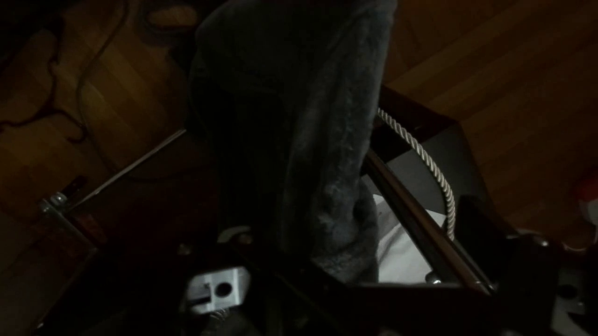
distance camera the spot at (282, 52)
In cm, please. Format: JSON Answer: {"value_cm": 26.8}
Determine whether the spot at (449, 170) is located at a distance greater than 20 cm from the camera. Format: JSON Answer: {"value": true}
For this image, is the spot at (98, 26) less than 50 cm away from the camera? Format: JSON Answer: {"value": false}
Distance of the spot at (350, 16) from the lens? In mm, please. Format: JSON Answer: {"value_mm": 177}
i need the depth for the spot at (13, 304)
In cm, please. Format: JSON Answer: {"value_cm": 81.6}
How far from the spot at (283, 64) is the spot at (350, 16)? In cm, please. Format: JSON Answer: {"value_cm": 10.2}
